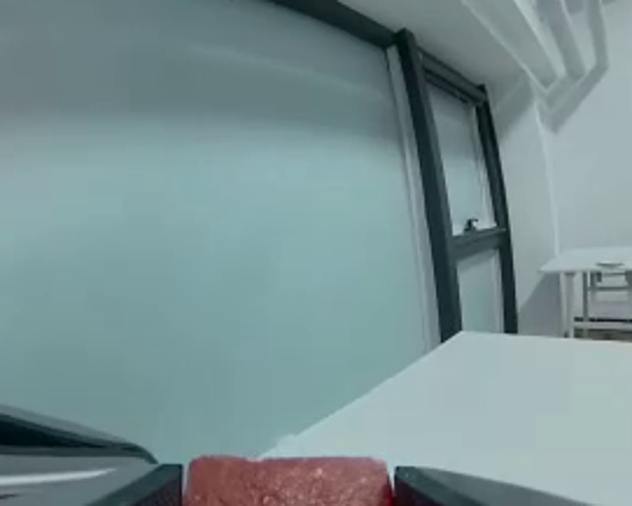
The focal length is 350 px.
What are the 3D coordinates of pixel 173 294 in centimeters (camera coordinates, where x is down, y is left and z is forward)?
(8.2, 29.1, 68.4)

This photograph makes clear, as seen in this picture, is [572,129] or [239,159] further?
[572,129]

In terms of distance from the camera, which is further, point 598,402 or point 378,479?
point 598,402

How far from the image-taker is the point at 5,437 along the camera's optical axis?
99mm

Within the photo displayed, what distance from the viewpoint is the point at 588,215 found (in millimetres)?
2406

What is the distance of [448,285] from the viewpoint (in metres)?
1.348

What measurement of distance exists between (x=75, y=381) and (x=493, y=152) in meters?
2.204

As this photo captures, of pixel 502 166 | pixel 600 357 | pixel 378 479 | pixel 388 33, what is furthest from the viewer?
pixel 502 166

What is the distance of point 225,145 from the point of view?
31.60 inches

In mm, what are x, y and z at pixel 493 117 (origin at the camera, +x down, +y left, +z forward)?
(-799, -1029, 1949)

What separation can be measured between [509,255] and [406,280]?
108.7cm

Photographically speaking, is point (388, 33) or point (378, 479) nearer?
point (378, 479)

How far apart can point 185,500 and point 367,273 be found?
3.538ft

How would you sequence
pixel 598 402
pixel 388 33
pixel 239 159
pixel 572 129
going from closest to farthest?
pixel 598 402 < pixel 239 159 < pixel 388 33 < pixel 572 129

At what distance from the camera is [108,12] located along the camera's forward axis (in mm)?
620

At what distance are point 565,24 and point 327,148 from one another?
5.720 feet

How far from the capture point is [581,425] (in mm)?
334

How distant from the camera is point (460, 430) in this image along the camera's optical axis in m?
0.380

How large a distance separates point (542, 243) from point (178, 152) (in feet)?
6.437

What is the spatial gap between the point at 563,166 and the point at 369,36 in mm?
2134

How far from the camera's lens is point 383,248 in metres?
1.218

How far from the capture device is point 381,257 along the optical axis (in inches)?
47.38

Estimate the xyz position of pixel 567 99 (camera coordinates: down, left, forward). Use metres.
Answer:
(-1.220, -1.933, 2.398)
